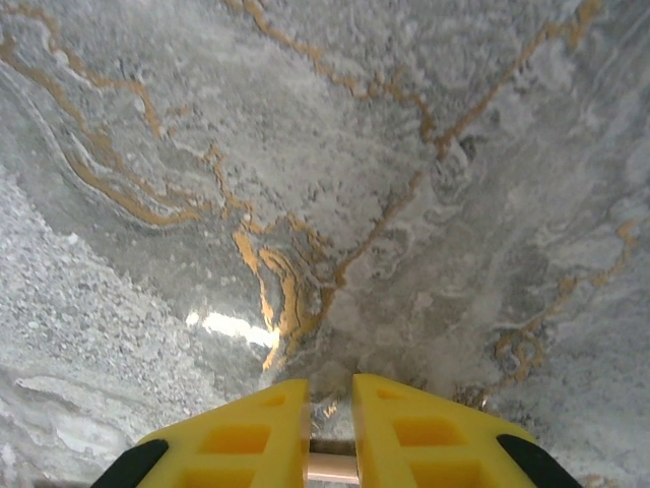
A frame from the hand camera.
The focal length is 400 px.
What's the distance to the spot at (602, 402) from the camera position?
About 8.2 cm.
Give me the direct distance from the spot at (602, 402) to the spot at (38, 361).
About 14.6 cm.
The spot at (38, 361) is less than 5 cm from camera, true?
No.
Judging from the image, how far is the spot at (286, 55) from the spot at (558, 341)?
About 7.8 cm.
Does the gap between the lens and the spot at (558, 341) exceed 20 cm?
No.
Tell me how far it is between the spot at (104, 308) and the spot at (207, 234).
About 3.9 cm.
